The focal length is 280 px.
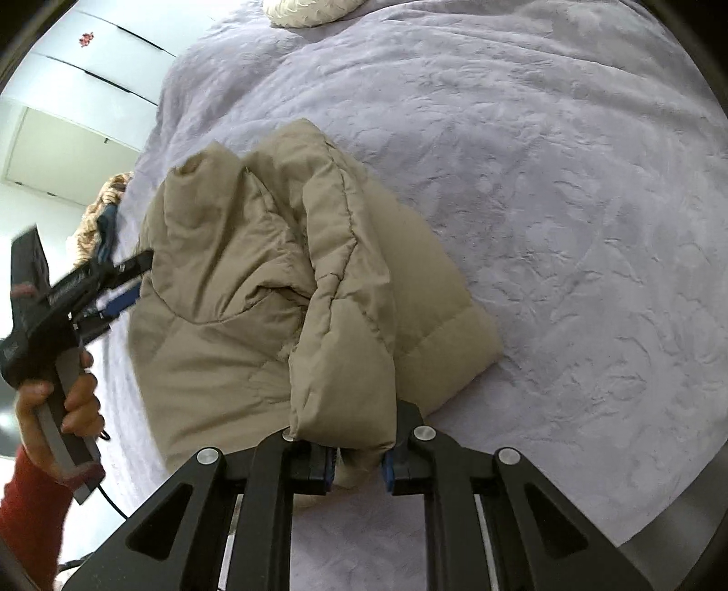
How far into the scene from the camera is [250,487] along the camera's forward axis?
0.193ft

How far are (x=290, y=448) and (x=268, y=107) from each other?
1.780 ft

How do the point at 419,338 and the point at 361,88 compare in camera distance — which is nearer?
the point at 419,338

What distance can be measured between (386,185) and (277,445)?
22.2 cm

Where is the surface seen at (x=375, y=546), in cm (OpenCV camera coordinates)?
(1.2, 17.5, 15.7)

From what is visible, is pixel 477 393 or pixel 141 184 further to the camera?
pixel 141 184

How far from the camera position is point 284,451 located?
75mm

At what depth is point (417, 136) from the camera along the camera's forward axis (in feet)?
0.733

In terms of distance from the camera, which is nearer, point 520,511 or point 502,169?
point 520,511

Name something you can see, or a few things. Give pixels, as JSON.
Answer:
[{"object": "red sleeve", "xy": [32, 505]}]

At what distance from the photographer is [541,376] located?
14.4 centimetres

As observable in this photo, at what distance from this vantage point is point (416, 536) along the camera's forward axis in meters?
0.147

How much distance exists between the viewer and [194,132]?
0.502 meters

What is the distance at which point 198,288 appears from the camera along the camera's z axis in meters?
0.187

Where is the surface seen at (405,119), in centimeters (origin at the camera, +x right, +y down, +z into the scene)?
(4.7, -19.2, 23.4)

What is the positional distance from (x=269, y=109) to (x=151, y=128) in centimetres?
61.9

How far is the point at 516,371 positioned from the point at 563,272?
7.1cm

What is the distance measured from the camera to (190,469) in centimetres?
6.1
